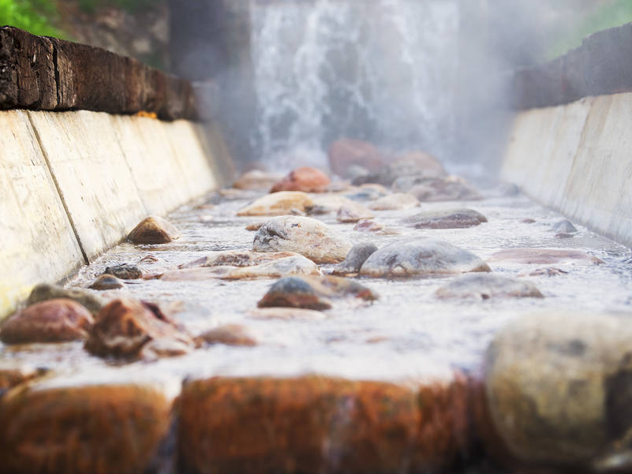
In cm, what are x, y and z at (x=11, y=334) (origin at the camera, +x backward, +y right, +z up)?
(-211, -76, -24)

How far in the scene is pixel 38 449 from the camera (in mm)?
1677

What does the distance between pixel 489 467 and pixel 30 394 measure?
0.93m

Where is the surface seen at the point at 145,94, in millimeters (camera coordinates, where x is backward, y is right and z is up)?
(-5128, -1031, 864)

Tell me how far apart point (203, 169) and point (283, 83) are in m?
3.90

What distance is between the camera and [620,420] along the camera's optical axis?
172 cm

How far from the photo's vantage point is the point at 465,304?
250 centimetres

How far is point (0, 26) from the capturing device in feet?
8.78

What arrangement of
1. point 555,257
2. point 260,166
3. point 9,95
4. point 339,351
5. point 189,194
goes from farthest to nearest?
point 260,166
point 189,194
point 555,257
point 9,95
point 339,351

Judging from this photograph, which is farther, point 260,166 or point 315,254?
point 260,166

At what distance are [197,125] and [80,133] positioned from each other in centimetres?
389

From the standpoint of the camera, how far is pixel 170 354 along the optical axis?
1992 millimetres

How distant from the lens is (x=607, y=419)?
172 centimetres

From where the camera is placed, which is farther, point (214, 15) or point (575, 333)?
point (214, 15)

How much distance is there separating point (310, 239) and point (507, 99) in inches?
198

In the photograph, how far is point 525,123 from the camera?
703 centimetres

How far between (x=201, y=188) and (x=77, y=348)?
4728mm

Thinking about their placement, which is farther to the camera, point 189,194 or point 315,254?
point 189,194

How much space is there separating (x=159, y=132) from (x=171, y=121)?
696 mm

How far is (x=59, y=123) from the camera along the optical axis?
11.1 ft

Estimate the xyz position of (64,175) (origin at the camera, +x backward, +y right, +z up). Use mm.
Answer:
(-3218, -960, 235)

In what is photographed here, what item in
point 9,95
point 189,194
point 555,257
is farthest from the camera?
point 189,194

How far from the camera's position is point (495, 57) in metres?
9.30
